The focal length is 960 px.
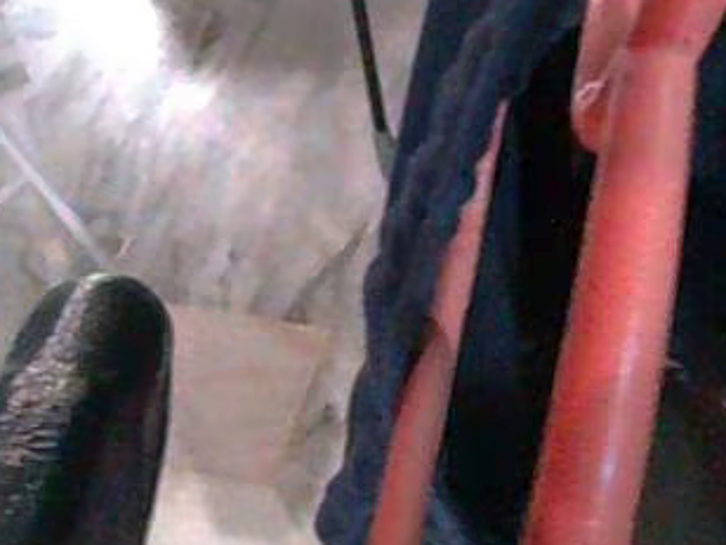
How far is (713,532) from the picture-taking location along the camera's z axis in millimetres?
74

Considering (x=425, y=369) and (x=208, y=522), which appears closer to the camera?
(x=425, y=369)

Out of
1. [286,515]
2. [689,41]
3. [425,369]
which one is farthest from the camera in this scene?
[286,515]

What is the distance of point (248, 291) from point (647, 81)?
105.8cm

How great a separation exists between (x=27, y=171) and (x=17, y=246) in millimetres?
180

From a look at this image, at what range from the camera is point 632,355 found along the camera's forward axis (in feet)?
0.235

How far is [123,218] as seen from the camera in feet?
4.062

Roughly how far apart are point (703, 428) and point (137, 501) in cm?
4.7

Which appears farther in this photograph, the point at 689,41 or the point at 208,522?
the point at 208,522

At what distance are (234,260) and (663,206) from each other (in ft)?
3.604

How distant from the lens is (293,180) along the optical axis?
1.235m

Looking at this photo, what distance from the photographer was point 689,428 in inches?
3.06

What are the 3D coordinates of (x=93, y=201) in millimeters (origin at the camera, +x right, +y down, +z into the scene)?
(-364, -95, 1268)

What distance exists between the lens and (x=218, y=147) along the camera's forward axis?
51.21 inches

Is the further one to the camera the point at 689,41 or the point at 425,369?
the point at 425,369

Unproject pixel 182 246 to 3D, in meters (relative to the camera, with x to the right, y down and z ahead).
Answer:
(-0.227, -0.032, 1.187)

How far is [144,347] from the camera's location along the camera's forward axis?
87 mm

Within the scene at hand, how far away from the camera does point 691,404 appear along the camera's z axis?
0.256 feet

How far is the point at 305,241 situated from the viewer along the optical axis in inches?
45.68

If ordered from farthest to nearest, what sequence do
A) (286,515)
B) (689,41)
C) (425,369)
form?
1. (286,515)
2. (425,369)
3. (689,41)

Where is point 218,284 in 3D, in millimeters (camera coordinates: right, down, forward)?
(-174, 14, 1134)

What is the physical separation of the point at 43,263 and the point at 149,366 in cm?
117.0

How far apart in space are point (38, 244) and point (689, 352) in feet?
4.002
